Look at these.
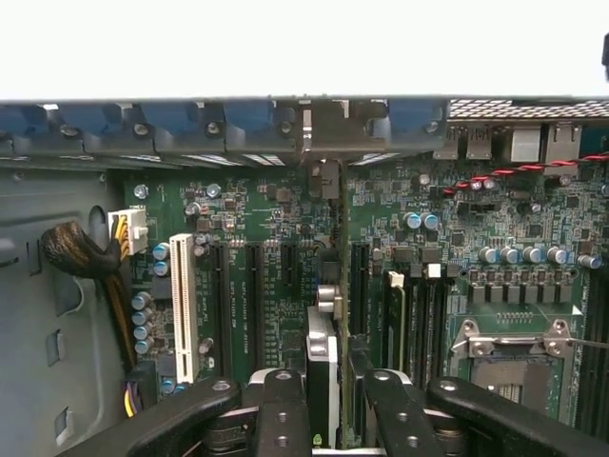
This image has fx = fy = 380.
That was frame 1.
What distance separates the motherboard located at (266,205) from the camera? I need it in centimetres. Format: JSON {"result_cm": 21.6}
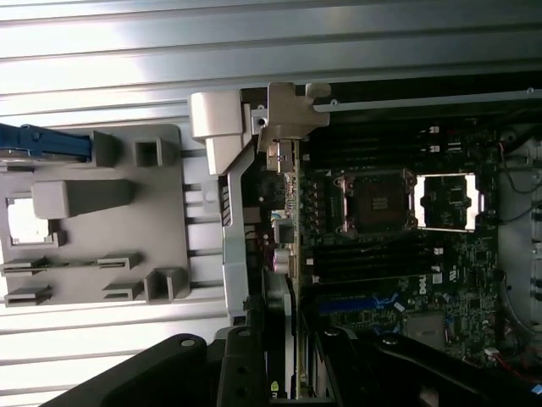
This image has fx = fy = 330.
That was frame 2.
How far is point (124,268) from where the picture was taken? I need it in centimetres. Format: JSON {"result_cm": 39.7}
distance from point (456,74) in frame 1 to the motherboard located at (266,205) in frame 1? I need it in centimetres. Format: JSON {"result_cm": 15.9}
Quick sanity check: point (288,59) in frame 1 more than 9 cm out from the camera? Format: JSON {"result": false}
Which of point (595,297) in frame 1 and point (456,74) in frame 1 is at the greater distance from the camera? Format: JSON {"result": "point (595,297) in frame 1"}
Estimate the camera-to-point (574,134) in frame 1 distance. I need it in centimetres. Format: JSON {"result_cm": 18.3}
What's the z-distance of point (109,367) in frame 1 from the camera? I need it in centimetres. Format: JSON {"result_cm": 21.0}
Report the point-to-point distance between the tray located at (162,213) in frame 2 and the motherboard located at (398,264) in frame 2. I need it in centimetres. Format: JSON {"result_cm": 28.3}
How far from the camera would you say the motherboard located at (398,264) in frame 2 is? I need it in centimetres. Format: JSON {"result_cm": 38.5}
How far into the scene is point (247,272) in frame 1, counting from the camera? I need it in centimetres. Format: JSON {"result_cm": 21.8}
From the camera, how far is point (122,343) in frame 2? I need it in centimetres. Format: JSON {"result_cm": 40.9}
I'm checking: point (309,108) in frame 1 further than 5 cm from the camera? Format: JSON {"result": true}
